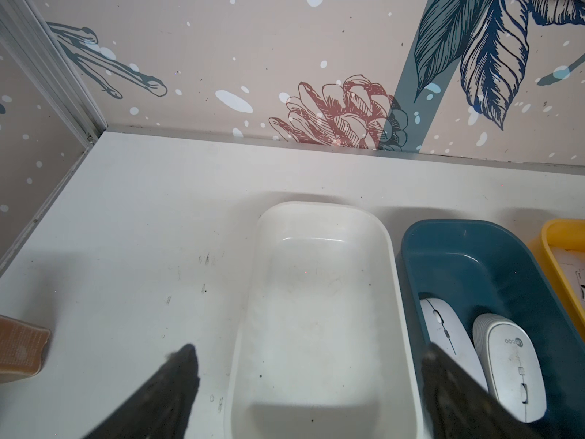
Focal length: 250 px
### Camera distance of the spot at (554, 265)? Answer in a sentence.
The z-distance from the camera to the spot at (554, 265) is 27.4 cm.

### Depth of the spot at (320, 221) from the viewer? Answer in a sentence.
From the viewpoint of this photo, the spot at (320, 221) is 33.0 cm away.

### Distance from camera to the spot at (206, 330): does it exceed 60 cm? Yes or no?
no

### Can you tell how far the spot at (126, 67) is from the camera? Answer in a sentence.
The spot at (126, 67) lies at roughly 41.1 cm from the camera.

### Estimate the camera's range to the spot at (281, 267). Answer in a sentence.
In this image, the depth of the spot at (281, 267) is roughly 33.0 cm.

